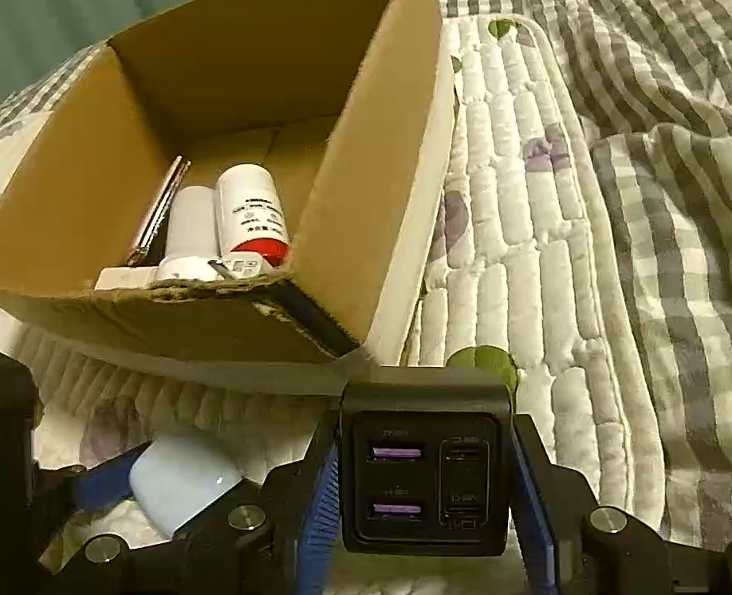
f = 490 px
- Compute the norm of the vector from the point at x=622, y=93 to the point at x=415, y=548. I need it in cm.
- 23.7 cm
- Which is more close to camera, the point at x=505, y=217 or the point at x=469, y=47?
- The point at x=505, y=217
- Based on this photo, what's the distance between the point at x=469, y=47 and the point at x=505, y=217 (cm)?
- 17.4 cm
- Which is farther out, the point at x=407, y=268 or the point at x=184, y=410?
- The point at x=184, y=410
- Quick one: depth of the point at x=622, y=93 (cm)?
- 21.8 cm
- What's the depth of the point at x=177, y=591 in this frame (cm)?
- 6.2 cm
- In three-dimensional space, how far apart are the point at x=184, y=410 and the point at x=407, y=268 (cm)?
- 14.0 cm
